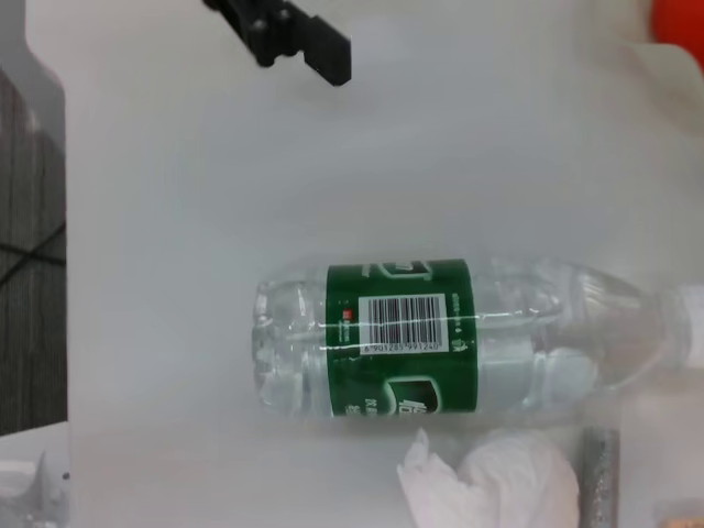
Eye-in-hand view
the surface at <163, 396>–the surface at <366, 256> distance - 11.2 centimeters
nearest to cam (the surface at <534, 165>|the surface at <103, 510>) - The surface at <103, 510>
the surface at <329, 317>/the surface at <163, 396> closer to camera - The surface at <329, 317>
true distance the surface at <571, 128> to the surface at <534, 165> - 3.3 centimeters
estimated depth of the surface at <366, 256> - 32.1 centimeters
line length the surface at <329, 317> to the surface at <250, 218> - 11.8 centimeters
distance from camera to the surface at <250, 218> - 33.8 centimeters
